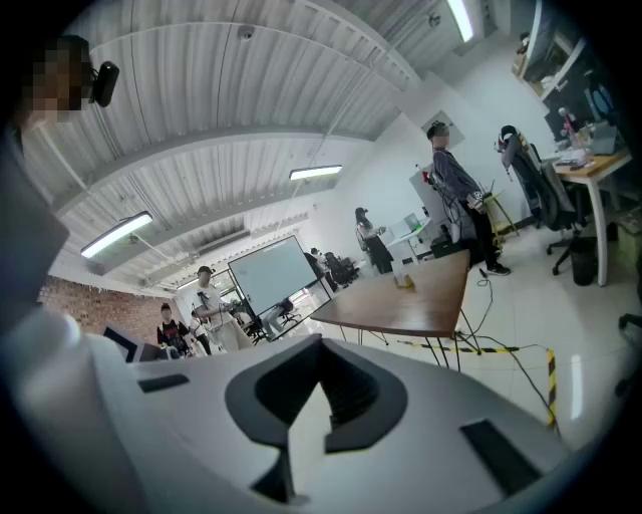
Operator: Is the point at <248, 166> nearer to the camera than the point at <333, 281>, or the other way round? Reply in plain English.
Robot: The point at <248, 166>, by the look of it.
Operator: What's the camera's distance to the point at <254, 175>? I need it in centimetres. A rough figure will do. Reply in plain English.
Robot: 236 cm, roughly.
Operator: Say how much deeper the point at <238, 198> sits than the point at <424, 343>. I need it in centimetres. A rough figure will do. Reply in plain English.
Robot: 161 cm more distance.
Operator: Looking at this photo, what's the depth of the point at <428, 163>? I need it in centimetres. A rough figure will do. Reply in plain English.
Robot: About 213 cm.
Operator: Tell me the distance from the camera to the point at <292, 273>. I need it in centimetres. A rough figure will do. Reply in plain English.
Robot: 246 cm or so.
